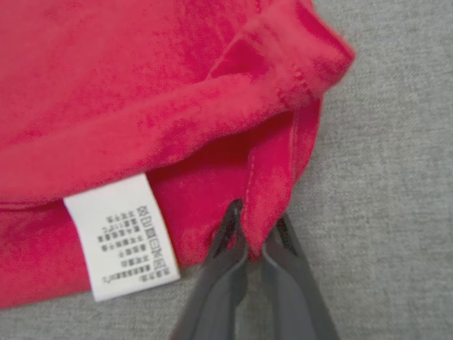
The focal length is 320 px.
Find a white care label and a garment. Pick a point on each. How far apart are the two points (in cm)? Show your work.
White care label: at (123, 235), depth ≈ 8.6 cm
Garment: at (60, 80), depth ≈ 12.9 cm
Gap in the image plane ≈ 6.6 cm
Depth gap = 12.9 − 8.6 = 4.3 cm
Straight-line distance = √(gap in the image plane² + depth gap²) = √(6.6² + 4.3²) = 7.9 cm
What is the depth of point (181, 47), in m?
0.121
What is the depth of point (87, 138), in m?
0.097
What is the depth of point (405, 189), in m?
0.091
